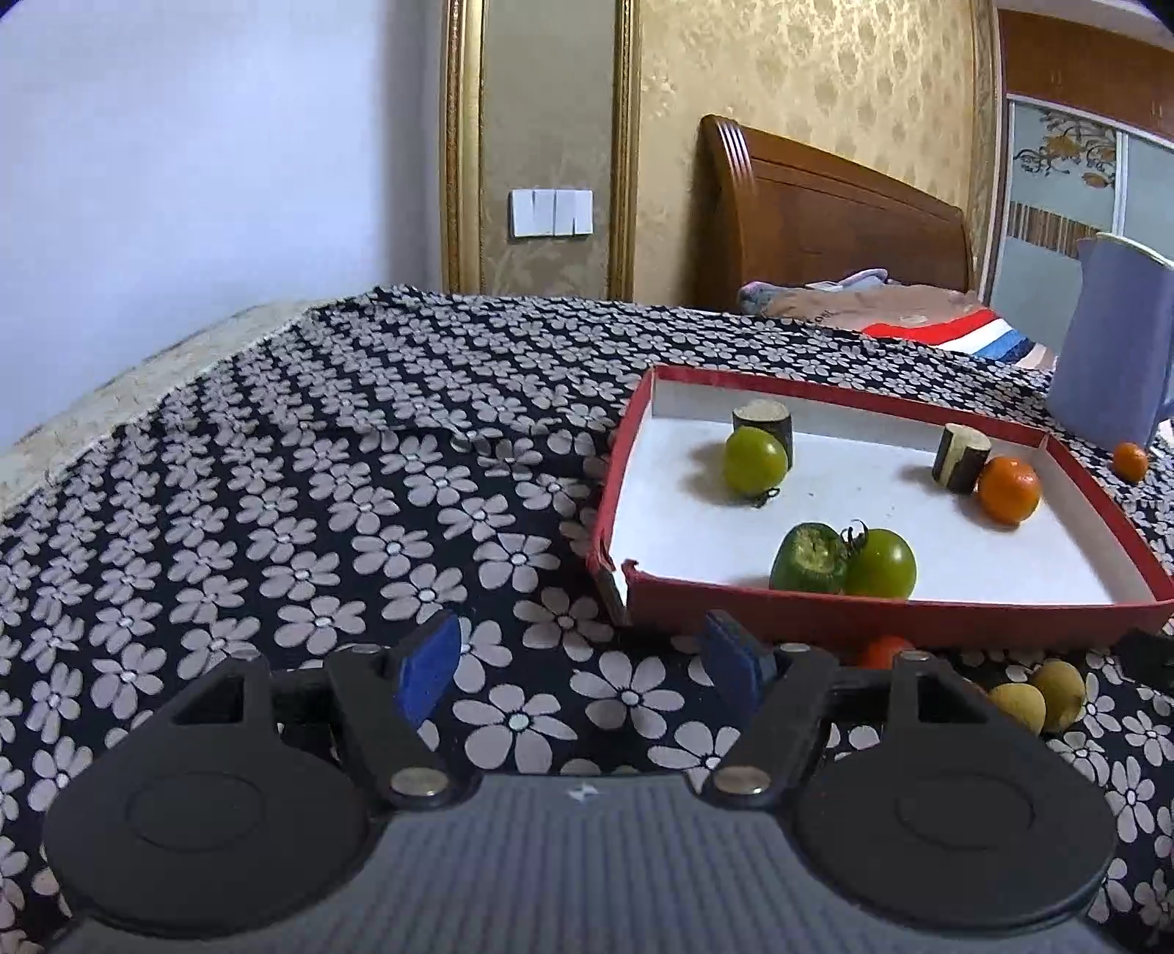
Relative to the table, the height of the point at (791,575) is 2.1cm.
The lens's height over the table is 15.3cm.
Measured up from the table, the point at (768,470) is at 2.1cm.
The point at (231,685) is 8.1cm above the table.
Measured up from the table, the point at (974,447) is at 3.6cm.
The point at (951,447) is 3.1cm above the table.
